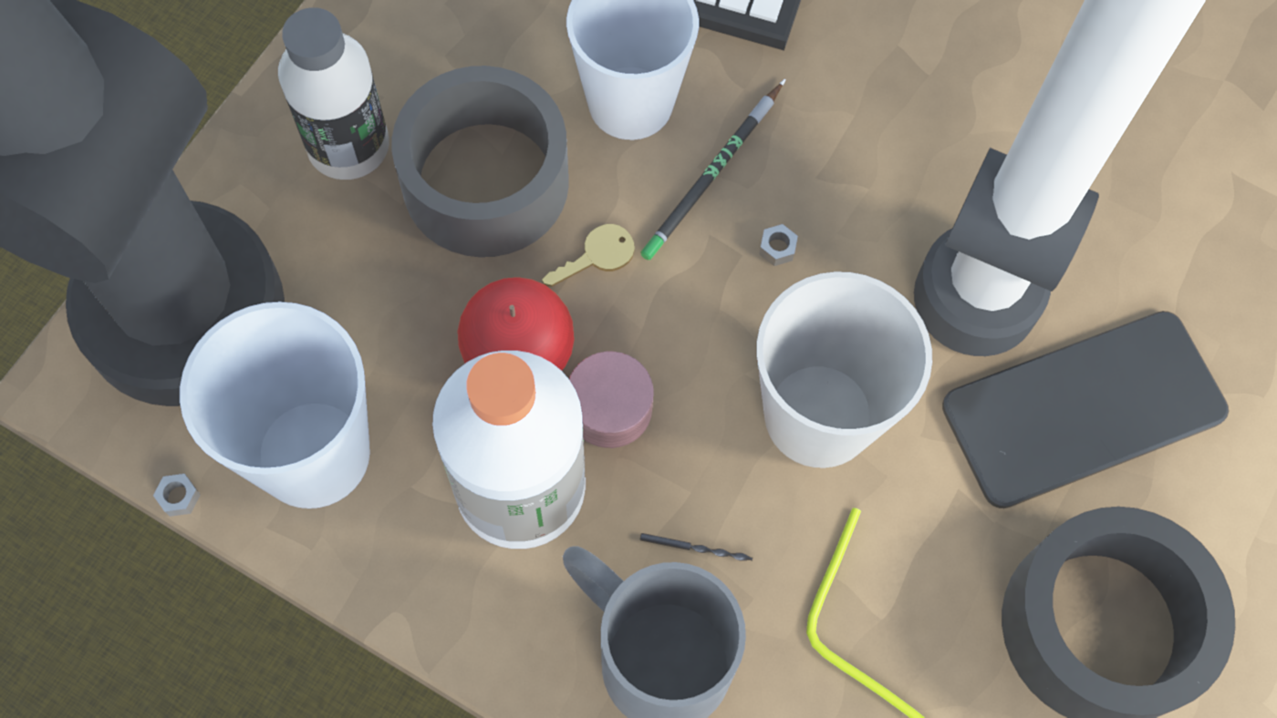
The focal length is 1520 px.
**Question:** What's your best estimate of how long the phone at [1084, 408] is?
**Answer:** 14.6 centimeters

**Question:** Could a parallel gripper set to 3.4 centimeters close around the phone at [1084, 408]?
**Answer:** no

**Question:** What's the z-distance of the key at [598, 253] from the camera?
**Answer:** 85.9 centimeters

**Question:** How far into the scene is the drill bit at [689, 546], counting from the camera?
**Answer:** 79.9 centimeters

